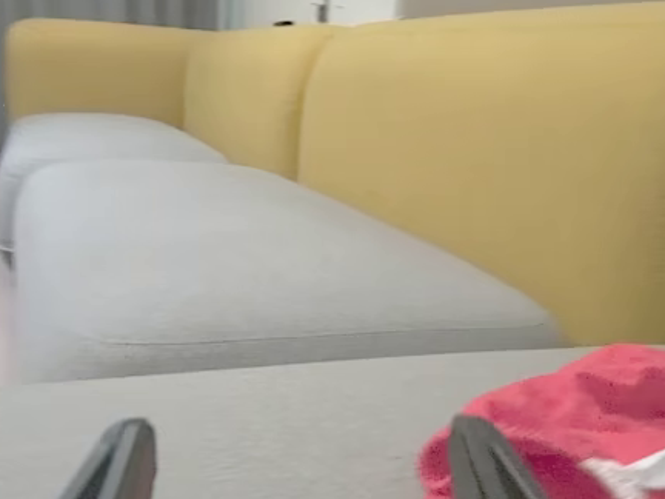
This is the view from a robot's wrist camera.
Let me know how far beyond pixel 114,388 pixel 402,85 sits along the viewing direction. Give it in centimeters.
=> around 91.1cm
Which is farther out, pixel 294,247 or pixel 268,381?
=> pixel 294,247
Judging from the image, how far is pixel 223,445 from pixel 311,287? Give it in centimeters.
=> around 42.2cm
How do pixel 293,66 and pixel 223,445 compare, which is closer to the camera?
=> pixel 223,445
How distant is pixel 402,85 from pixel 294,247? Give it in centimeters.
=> around 55.0cm
